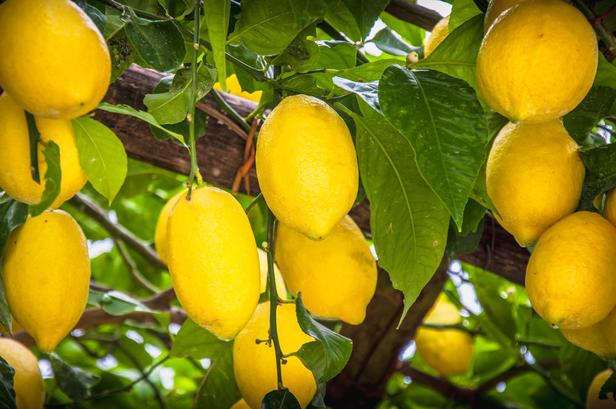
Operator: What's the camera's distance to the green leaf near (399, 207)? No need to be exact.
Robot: About 59 centimeters
